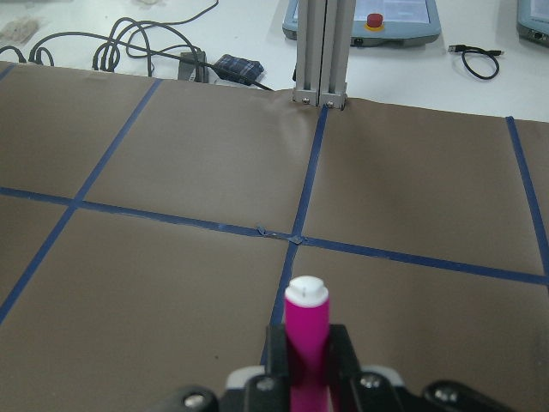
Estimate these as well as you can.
**Which would the camera see as farther away: point (340, 15) or point (70, 328)?**
Point (340, 15)

**In this picture, how far from the camera is point (458, 55)?**
Roughly 73.5 cm

**So how far away from us is point (297, 291) in this picture?**
Roughly 14.2 cm

**Could you tell me how far apart point (70, 328) and point (127, 206) really are?**
Roughly 13.7 cm

**Range to point (127, 206)?**
Roughly 43.3 cm

**Can you tell how far point (238, 212) is from the camera?**
Roughly 42.4 cm

**From the camera's point of view, is point (275, 245) more than 30 cm away? Return a boolean.**
True

**How long would a straight line from point (238, 212) to point (340, 15) be?**
Roughly 24.3 cm

